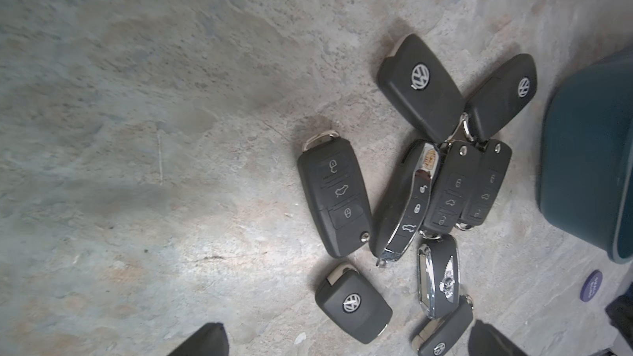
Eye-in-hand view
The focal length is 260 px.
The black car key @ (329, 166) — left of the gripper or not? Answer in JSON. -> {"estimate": true}
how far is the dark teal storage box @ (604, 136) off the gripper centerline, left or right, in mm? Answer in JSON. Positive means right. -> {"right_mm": 181}
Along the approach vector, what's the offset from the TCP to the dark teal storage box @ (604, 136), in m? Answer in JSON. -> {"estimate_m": 0.118}
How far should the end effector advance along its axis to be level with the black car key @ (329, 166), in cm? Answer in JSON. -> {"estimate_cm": 6.5}
